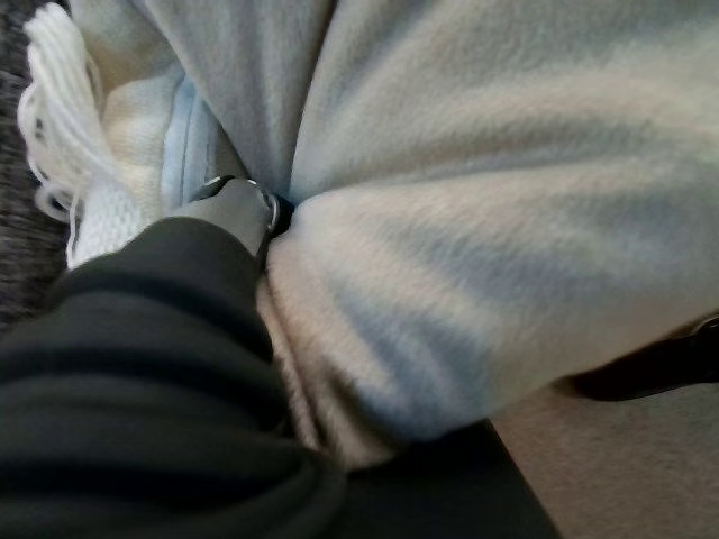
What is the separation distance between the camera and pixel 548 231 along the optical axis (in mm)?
46

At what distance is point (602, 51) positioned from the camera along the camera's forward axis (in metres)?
0.044

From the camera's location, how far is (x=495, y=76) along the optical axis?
0.050 m

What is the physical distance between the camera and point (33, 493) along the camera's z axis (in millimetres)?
33

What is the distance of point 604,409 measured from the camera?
1.224 feet

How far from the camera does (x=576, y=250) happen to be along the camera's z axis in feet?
0.150

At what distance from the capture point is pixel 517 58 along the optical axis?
0.048 metres

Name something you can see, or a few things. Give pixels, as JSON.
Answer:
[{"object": "cloth", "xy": [472, 225]}]
